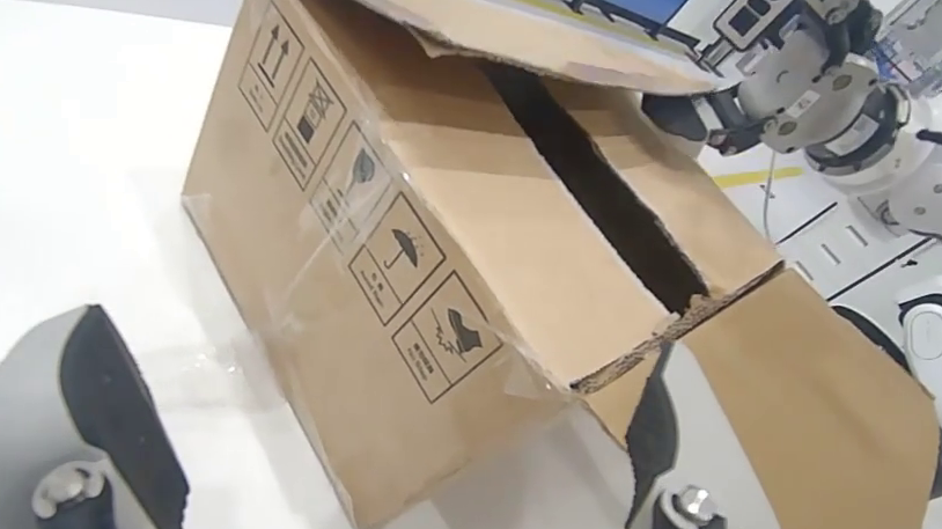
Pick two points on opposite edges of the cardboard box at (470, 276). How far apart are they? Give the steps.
Real span ≈ 43.8 cm
Opposite edges: (190, 168), (934, 456)
Span in pixels = √((934 − 190)² + (456 − 168)²) = 798 px
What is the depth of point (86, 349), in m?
0.096
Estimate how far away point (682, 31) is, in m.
4.800
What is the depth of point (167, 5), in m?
1.541
